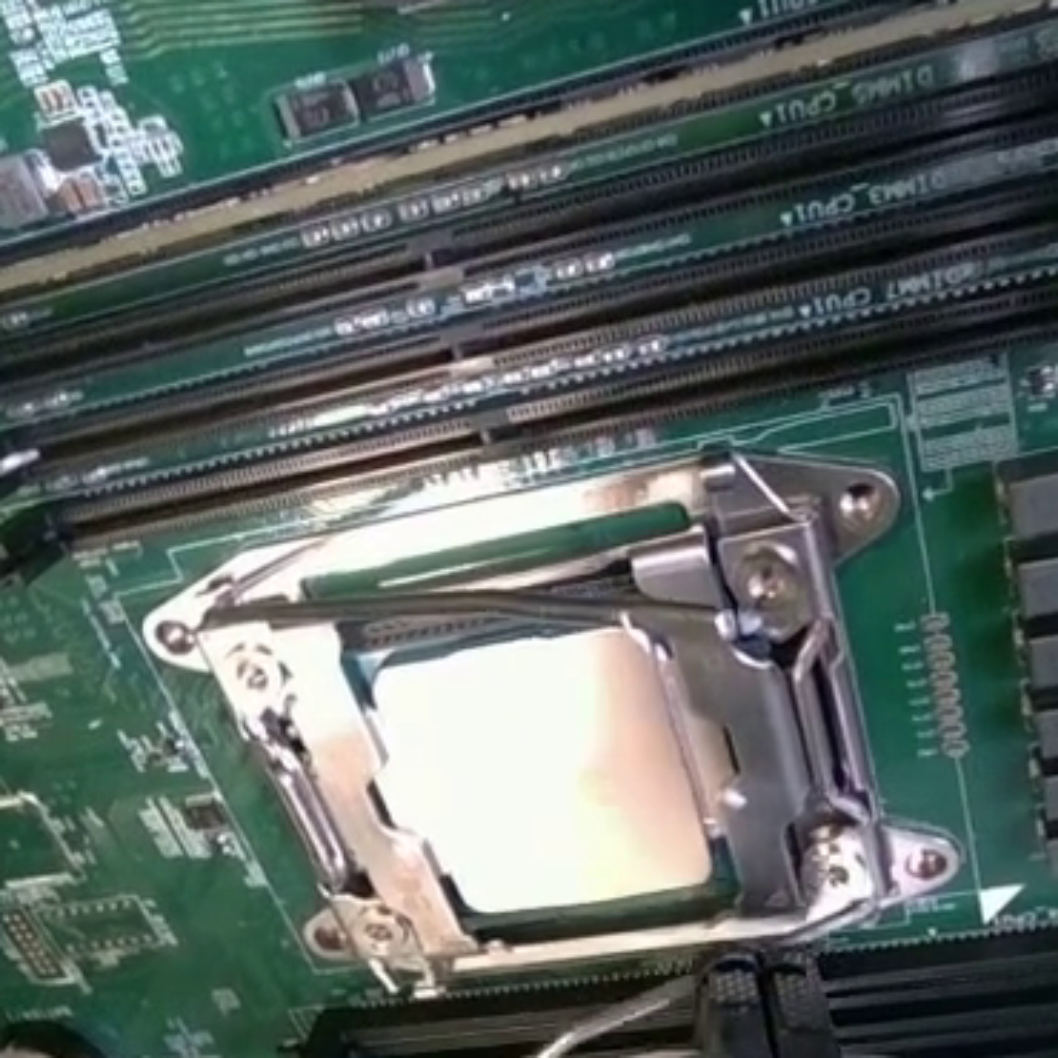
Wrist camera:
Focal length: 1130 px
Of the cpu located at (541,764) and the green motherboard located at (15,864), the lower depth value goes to the cpu.
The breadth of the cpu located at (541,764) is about 4.4 cm.
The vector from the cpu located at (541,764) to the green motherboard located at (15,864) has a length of 9.7 cm.
